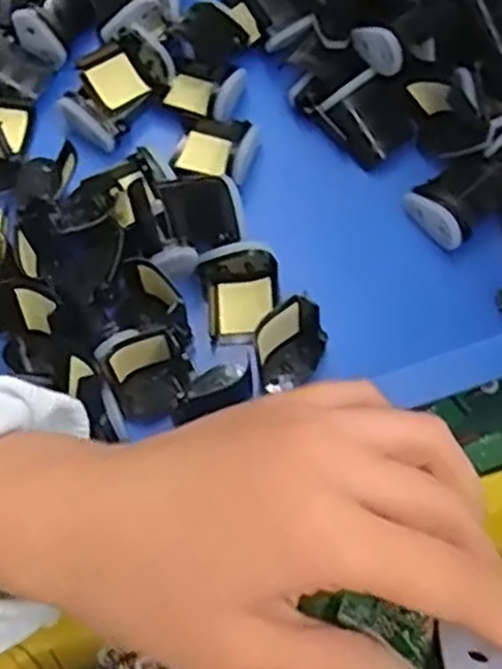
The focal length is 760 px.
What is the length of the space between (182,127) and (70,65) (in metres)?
0.067

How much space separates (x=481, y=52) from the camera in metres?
0.375

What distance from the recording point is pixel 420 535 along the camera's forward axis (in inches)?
7.40

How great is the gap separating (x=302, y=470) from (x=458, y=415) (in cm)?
16.7

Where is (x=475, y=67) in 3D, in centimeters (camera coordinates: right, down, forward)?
(11.3, -13.5, 38.0)

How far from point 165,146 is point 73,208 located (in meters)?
0.060

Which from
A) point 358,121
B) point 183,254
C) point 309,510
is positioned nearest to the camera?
point 309,510

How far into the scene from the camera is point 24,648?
276mm

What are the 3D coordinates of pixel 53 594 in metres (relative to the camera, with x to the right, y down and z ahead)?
(-0.053, 0.069, 0.208)

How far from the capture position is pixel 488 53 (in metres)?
0.375

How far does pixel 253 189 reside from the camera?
1.298 feet

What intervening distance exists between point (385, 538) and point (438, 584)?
0.054ft

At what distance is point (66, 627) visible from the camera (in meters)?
0.276

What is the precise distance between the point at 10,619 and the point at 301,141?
0.259 m

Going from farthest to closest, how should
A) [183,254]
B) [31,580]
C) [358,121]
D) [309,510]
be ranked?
[358,121] → [183,254] → [31,580] → [309,510]

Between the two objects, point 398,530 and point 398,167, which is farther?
point 398,167

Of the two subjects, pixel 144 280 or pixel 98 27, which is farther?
pixel 98 27

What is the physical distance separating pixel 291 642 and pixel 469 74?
297 millimetres

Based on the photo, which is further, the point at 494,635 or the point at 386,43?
the point at 386,43

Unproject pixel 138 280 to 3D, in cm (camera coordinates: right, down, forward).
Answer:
(-5.1, -2.5, 34.5)

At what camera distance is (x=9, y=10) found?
0.385 m

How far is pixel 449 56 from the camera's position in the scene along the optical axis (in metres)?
0.375

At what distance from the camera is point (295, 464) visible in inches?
7.57
